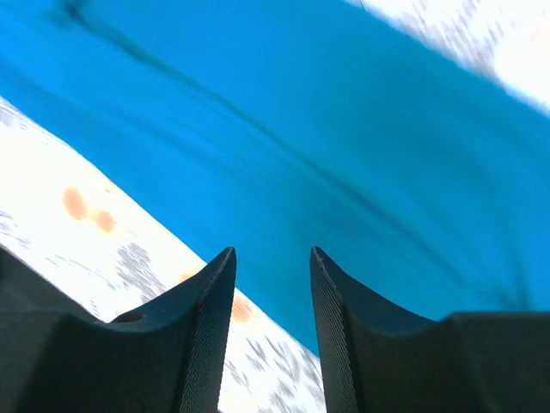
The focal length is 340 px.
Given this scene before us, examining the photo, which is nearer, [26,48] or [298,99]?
[298,99]

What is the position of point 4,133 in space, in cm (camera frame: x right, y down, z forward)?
(-26.8, -7.6, 33.0)

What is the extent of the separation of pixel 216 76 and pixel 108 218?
16.8 cm

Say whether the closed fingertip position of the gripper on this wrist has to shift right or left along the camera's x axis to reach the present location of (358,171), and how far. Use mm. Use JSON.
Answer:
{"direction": "right", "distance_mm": 52}

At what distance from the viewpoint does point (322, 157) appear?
0.211 metres

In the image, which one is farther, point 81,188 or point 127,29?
point 81,188

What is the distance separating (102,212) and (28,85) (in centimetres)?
12.8

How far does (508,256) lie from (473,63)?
10.6 cm

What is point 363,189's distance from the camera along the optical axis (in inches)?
8.14

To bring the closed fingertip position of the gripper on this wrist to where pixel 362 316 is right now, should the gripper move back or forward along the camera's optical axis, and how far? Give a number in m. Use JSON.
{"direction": "back", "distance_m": 0.074}

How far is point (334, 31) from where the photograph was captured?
0.611ft

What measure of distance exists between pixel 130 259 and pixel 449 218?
262 millimetres

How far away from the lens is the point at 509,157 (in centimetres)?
17.2

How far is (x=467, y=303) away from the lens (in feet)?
0.659

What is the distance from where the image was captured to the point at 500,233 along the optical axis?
0.184 meters

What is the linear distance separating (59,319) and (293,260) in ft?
0.689

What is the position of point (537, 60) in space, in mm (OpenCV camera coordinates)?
(124, -70, 157)

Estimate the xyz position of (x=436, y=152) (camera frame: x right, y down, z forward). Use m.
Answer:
(0.089, -0.032, 0.185)

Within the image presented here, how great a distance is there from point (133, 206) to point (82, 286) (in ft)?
0.427

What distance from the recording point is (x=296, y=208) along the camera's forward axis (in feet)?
0.749

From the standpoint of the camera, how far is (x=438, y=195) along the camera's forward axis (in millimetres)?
191

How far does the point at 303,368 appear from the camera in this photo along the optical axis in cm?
26.3

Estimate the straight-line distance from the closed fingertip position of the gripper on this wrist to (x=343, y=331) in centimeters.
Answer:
7.7

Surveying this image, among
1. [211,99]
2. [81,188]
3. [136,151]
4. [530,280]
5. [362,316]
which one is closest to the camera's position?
[362,316]

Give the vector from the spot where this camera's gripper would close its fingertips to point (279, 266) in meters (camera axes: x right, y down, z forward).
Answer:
(0.005, 0.021, 0.097)

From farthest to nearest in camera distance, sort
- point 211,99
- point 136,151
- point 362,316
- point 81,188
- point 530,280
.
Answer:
point 81,188 → point 136,151 → point 211,99 → point 530,280 → point 362,316
